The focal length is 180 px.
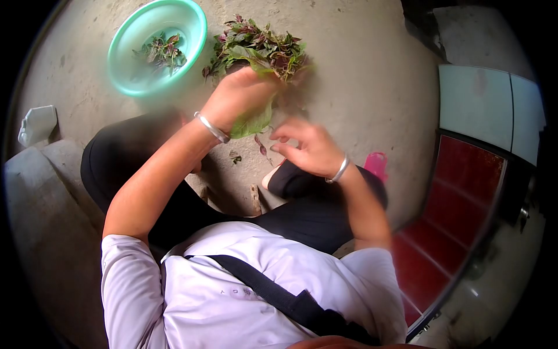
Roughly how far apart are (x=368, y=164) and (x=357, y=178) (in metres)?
0.664

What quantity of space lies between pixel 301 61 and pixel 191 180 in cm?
58.9

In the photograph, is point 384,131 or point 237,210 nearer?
point 237,210

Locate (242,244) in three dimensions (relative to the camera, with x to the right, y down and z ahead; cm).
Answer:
(-5.1, 10.3, 24.0)

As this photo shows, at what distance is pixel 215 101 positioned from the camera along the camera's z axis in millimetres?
187

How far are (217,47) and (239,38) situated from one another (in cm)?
12.9

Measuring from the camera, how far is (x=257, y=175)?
0.695m

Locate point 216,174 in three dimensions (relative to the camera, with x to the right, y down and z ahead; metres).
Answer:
(-0.232, 0.008, 0.651)

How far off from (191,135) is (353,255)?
33.0cm

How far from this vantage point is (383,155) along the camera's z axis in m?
0.890

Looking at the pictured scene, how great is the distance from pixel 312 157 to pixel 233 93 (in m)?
0.138

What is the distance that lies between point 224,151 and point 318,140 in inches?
18.01

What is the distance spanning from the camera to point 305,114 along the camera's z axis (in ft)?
2.180

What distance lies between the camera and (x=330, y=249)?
43.1 cm

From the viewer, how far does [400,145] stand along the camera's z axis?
0.931m

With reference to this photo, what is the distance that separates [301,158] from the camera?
258 millimetres

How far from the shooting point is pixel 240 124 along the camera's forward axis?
0.205 metres

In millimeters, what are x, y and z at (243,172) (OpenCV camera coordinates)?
(-132, 0, 678)

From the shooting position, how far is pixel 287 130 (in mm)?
259
